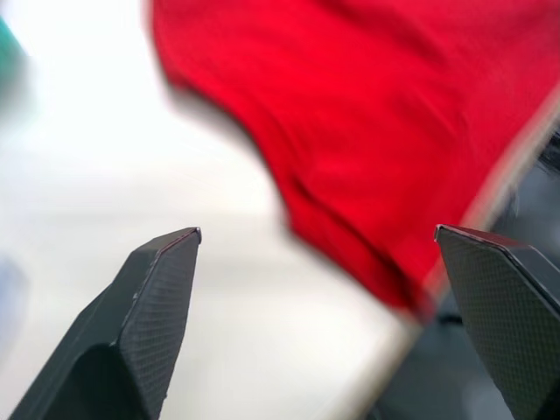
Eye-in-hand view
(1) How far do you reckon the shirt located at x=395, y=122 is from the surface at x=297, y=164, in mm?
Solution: approx. 80 mm
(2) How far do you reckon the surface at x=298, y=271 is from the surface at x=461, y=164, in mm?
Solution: approx. 134 mm
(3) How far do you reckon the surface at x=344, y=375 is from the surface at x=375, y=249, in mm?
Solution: approx. 68 mm
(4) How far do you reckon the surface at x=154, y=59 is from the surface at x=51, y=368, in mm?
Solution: approx. 230 mm
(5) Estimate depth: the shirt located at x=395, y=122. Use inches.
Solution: approx. 9.4 in
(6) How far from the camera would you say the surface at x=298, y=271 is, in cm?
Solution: approx. 18.3 cm
